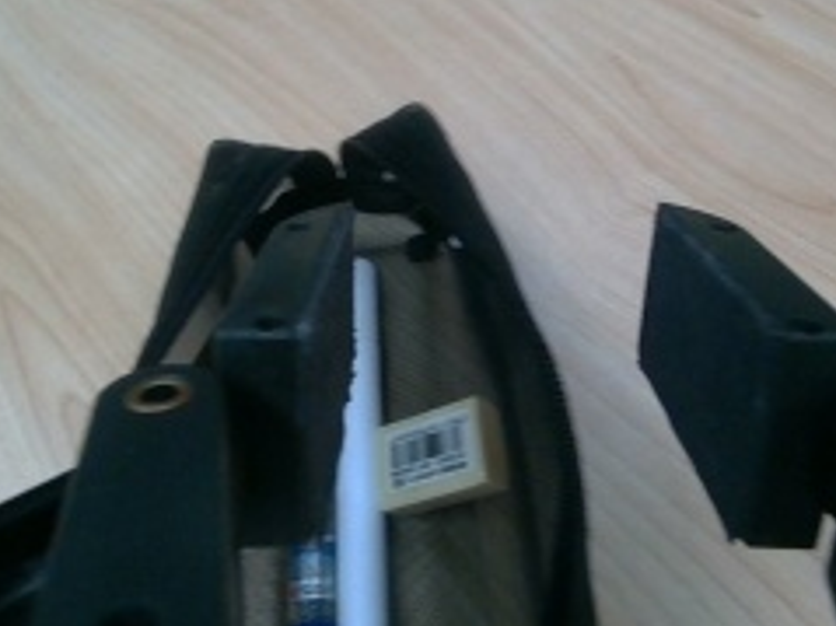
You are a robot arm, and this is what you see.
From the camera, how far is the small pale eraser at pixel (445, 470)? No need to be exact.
About 7 in

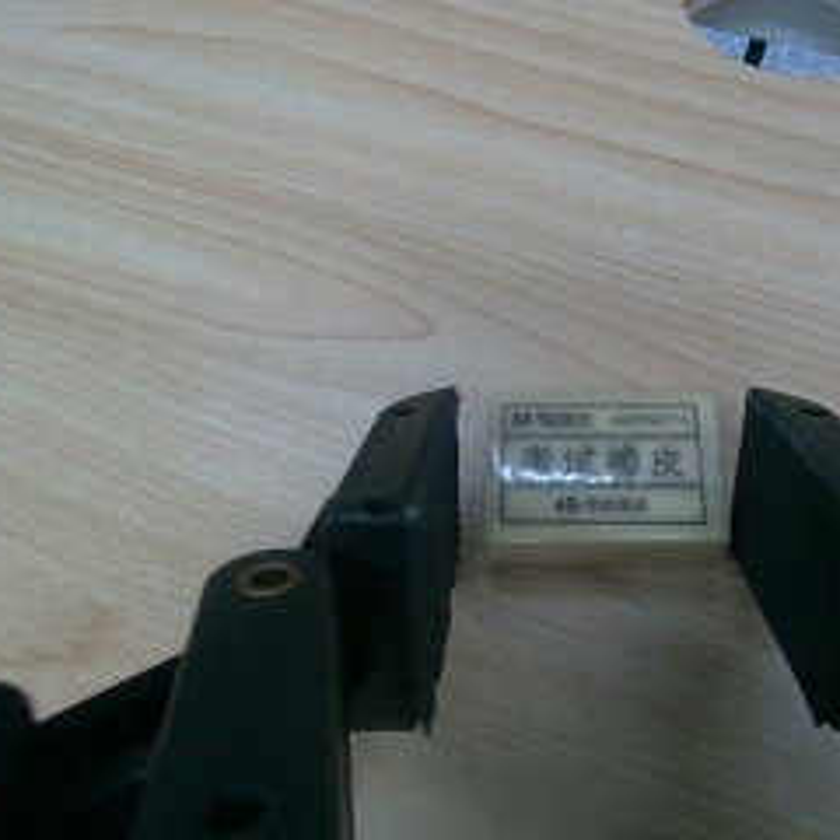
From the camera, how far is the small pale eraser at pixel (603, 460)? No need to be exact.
About 4 in

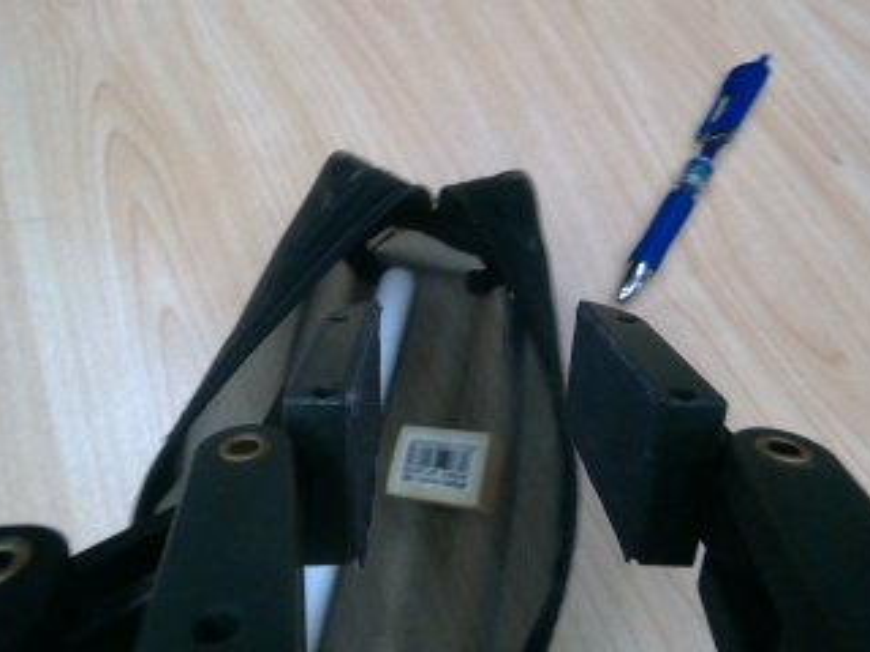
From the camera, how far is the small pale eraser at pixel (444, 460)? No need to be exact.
About 7 in

